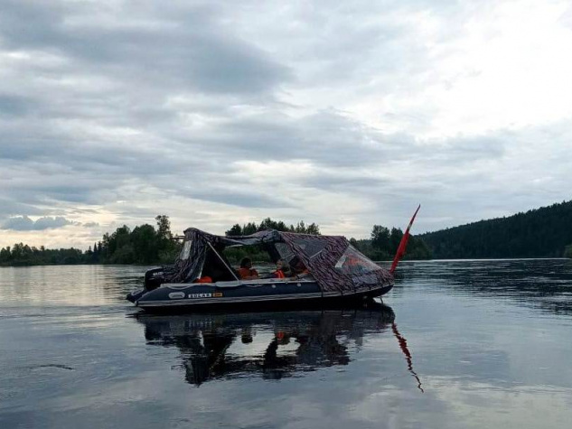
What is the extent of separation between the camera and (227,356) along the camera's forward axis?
43.7 feet

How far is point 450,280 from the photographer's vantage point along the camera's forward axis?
46.3 m

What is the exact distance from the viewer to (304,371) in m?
11.6

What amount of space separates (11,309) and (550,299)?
74.0 feet

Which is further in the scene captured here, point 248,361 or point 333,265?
point 333,265

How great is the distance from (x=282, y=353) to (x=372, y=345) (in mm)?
2326

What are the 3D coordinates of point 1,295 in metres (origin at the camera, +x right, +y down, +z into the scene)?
(-16.36, 4.68, 36.65)

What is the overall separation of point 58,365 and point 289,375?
471 cm

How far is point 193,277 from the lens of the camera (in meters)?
23.8

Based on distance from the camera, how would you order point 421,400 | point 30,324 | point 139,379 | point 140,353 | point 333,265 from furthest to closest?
1. point 333,265
2. point 30,324
3. point 140,353
4. point 139,379
5. point 421,400

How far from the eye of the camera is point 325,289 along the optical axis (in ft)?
76.9

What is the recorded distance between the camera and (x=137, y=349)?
47.7 ft

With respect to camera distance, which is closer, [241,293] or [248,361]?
[248,361]

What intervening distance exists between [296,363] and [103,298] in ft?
70.1

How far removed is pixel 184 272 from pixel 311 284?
4.80 m

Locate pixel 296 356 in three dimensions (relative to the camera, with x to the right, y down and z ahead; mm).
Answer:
(224, 2938, 13260)

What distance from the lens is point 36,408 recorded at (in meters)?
9.16

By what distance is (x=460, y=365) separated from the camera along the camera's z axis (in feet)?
39.7

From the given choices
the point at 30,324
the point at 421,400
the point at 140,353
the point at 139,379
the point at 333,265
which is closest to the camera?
the point at 421,400

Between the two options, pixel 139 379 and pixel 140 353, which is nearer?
pixel 139 379

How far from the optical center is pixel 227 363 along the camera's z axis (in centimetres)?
1249

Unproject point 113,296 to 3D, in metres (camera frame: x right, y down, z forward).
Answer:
(-8.85, 4.22, 32.76)

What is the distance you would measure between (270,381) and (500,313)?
12888 millimetres
